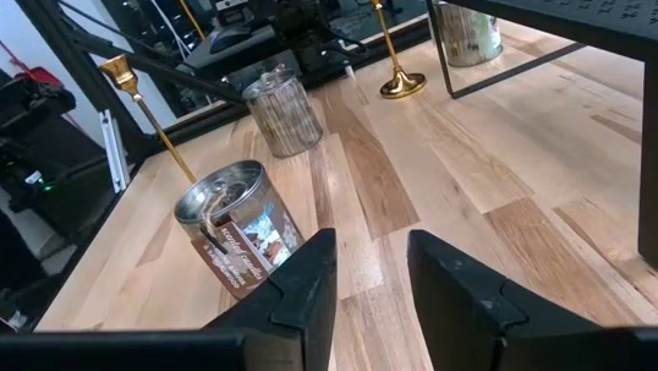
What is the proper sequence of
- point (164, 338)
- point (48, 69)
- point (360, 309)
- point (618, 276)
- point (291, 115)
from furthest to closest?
point (48, 69) → point (291, 115) → point (360, 309) → point (618, 276) → point (164, 338)

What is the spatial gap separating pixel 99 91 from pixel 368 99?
47.3cm

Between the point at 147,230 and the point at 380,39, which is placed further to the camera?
the point at 380,39

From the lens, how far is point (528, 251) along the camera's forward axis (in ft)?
0.864

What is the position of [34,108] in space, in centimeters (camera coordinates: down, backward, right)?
(-16.8, -87.3, -63.9)

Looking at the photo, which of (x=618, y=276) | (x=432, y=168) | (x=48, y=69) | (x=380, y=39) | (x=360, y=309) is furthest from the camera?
(x=48, y=69)

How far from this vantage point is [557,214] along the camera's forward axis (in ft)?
0.914

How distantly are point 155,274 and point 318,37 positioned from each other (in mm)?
471

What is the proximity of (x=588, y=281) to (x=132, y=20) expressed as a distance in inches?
160.59

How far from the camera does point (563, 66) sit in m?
0.449

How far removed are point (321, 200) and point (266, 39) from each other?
0.735 metres

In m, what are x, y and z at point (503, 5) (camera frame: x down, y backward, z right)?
(-0.123, -0.264, 0.119)

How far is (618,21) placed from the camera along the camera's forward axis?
17.6 centimetres

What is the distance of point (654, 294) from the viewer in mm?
209

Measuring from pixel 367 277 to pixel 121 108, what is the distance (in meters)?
0.631

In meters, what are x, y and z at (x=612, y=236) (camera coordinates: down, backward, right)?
(0.033, -0.247, 0.181)

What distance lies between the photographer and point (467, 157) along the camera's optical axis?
0.377 meters

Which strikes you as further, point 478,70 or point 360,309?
point 478,70

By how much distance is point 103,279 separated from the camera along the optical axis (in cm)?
46.3

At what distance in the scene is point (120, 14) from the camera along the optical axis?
342.6 cm

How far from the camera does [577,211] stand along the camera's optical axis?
0.900 ft
